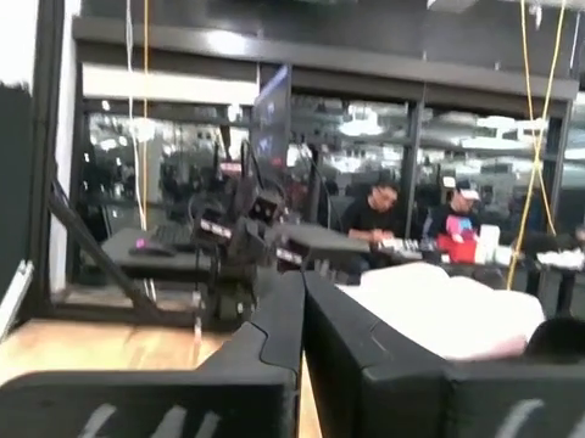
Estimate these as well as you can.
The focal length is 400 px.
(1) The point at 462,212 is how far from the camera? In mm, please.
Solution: 3814 mm.
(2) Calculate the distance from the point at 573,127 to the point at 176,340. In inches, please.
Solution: 204.5 in.
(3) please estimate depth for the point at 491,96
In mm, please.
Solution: 4133 mm.
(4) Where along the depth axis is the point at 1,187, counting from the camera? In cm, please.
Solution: 281.9 cm.
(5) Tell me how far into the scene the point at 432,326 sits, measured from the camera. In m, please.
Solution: 0.334 m.
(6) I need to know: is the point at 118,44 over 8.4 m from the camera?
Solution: No.
